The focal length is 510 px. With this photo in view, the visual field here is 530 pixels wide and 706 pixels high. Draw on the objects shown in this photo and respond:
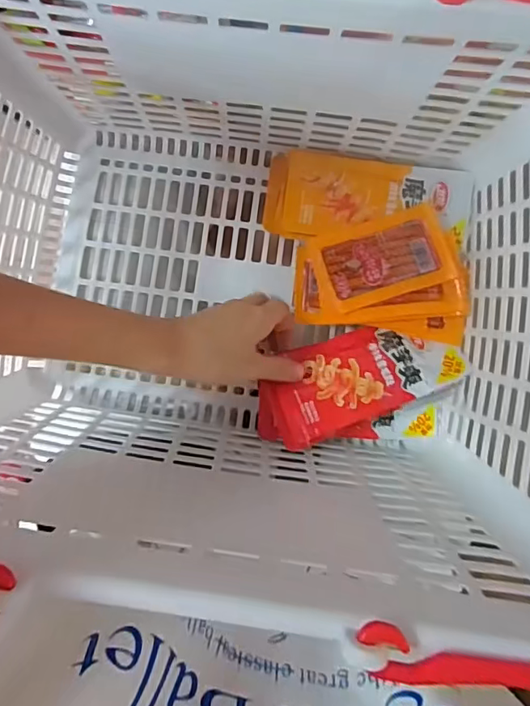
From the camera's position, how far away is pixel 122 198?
438 millimetres

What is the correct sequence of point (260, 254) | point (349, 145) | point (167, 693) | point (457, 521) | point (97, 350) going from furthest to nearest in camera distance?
point (260, 254) → point (349, 145) → point (457, 521) → point (97, 350) → point (167, 693)

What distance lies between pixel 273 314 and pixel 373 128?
164mm

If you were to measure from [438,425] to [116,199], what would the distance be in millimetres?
342

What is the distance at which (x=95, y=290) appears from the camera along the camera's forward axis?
0.45 m

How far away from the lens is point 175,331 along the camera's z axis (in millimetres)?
329

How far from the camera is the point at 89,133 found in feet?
1.38

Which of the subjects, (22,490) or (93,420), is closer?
(22,490)

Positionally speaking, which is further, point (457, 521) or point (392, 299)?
point (392, 299)

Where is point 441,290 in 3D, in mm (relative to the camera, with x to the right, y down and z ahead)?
(142, -56, 417)

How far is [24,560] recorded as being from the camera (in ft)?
0.91

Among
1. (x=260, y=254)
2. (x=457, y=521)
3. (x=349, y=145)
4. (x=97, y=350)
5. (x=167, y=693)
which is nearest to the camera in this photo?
(x=167, y=693)

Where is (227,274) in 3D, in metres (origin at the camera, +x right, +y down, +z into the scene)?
(-0.034, -0.075, 0.450)

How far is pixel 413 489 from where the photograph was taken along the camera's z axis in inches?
15.13

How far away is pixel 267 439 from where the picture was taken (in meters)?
0.44

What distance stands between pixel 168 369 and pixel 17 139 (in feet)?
0.73

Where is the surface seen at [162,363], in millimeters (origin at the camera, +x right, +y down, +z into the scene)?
(-65, 2, 324)

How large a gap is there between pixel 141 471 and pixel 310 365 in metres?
0.15

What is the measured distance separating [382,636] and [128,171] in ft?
1.25

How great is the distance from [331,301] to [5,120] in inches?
11.29

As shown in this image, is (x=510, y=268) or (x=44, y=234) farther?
(x=44, y=234)

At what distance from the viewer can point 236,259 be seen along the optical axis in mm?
448

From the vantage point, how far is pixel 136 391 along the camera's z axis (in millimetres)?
458
